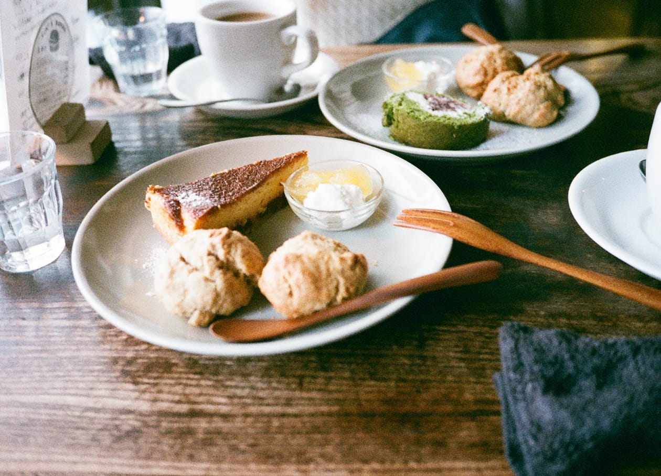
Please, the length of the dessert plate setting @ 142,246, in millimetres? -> 229 millimetres
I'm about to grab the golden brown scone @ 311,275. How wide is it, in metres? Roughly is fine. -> 0.06 metres
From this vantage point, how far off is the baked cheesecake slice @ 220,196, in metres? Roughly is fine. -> 0.48 metres
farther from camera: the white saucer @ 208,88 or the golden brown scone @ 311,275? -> the white saucer
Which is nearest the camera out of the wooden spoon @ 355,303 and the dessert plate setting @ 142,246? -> the wooden spoon
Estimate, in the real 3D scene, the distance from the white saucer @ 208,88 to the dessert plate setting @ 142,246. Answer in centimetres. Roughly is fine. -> 24 centimetres
